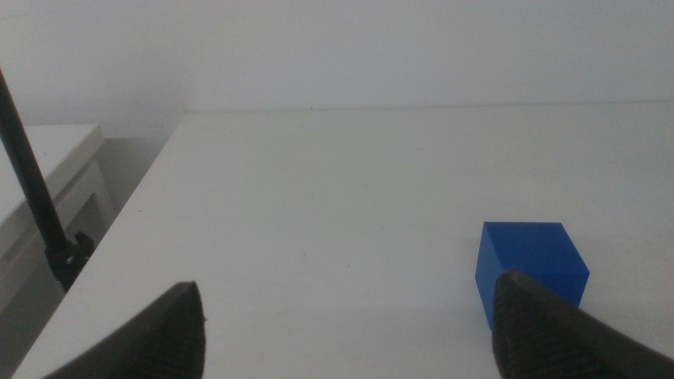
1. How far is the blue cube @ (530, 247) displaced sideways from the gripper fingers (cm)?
right by 11.7 cm
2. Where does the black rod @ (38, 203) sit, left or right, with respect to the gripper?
left
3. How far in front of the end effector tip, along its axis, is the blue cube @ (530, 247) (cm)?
16.5 cm
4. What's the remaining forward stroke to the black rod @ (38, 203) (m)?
0.295 m
